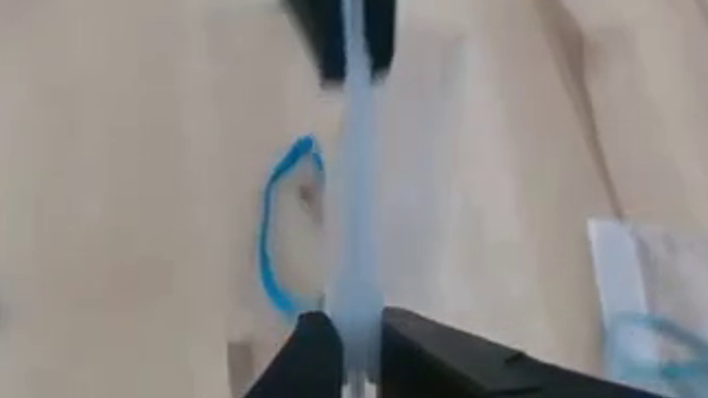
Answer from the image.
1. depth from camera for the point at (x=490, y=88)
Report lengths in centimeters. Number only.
33.8
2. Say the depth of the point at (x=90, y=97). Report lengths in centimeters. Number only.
29.4
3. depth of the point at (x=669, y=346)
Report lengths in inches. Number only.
11.9
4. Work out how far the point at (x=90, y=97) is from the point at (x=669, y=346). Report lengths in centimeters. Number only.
26.3
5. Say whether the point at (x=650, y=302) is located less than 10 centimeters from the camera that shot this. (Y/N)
N
